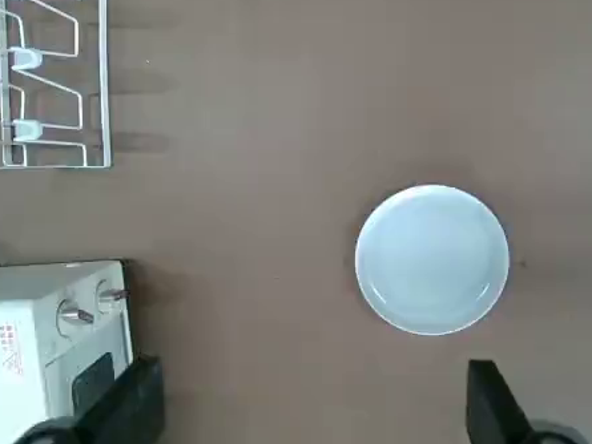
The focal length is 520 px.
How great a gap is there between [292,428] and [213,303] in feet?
0.640

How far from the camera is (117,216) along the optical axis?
684 millimetres

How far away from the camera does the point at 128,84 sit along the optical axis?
658 mm

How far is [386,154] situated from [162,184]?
28.4cm

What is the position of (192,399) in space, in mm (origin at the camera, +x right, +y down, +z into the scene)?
(-135, 234, 706)

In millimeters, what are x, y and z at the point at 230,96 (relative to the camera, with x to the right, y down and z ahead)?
(-79, -156, 641)

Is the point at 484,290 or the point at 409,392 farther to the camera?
the point at 409,392

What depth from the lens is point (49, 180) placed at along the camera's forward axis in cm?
69.0

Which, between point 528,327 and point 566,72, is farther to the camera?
point 528,327

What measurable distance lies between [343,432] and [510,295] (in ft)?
0.917

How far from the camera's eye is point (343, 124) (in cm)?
62.6

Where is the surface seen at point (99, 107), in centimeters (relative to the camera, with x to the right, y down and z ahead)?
(-24.5, -14.5, 66.6)

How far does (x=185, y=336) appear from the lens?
69.4cm

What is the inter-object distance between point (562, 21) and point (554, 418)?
49.4 centimetres

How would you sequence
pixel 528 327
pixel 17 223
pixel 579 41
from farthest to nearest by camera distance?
pixel 17 223 → pixel 528 327 → pixel 579 41

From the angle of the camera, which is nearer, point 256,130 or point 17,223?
point 256,130

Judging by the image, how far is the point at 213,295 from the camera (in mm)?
681

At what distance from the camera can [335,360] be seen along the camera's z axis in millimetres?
670

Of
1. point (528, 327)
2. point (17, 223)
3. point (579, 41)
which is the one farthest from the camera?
point (17, 223)

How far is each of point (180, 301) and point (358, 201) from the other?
0.264 m

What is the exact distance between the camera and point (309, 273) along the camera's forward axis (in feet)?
2.161

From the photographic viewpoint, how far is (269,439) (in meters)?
0.698

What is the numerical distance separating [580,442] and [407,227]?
53.4cm
